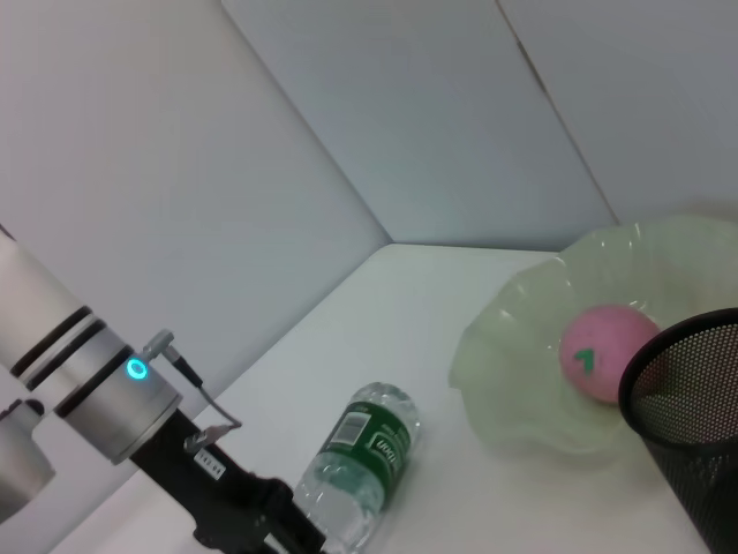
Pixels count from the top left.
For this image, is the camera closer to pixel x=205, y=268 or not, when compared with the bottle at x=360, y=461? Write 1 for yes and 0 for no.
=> 0
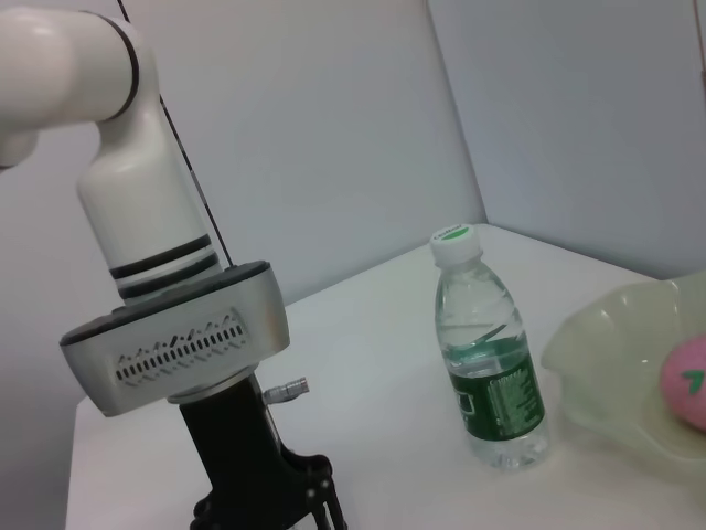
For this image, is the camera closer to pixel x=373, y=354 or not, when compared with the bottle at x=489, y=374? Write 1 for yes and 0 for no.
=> 0
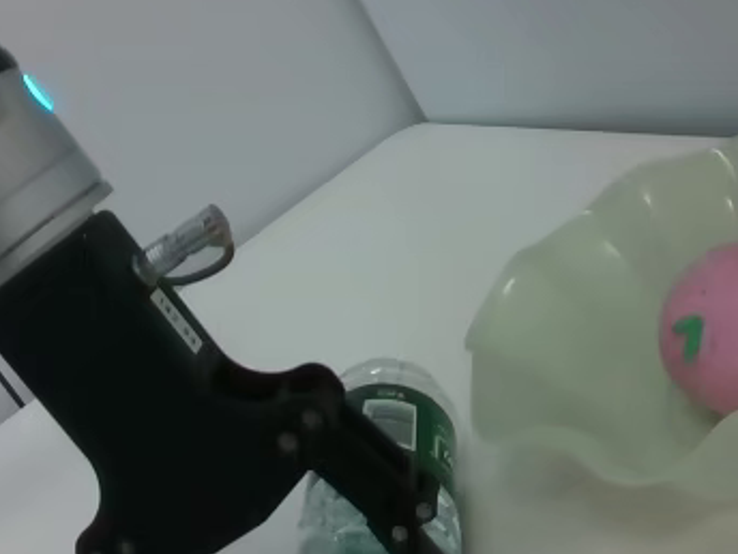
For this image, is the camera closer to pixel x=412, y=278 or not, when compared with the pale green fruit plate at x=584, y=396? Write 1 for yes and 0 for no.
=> 0
